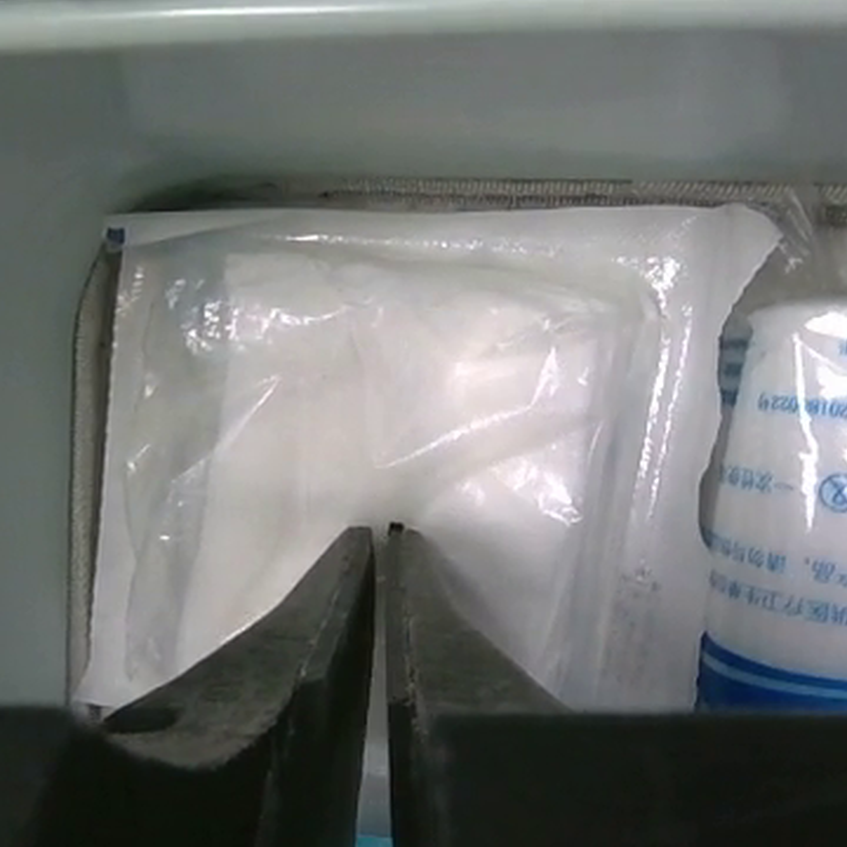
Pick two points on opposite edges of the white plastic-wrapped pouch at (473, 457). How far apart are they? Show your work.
Actual span ~ 9.9 cm
Edges: (102, 457), (707, 457)
Span in pixels = 707 - 102 = 605 px
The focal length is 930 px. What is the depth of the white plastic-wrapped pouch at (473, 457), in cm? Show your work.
Depth = focal length * actual span / span in pixels = 930 * 9.9 / 605 = 15.2 cm
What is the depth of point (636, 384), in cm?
13.3
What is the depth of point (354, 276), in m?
0.15
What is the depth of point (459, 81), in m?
0.09
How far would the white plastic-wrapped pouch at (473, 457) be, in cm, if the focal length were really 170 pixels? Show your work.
Depth = focal length * actual span / span in pixels = 170 * 9.9 / 605 = 2.8 cm
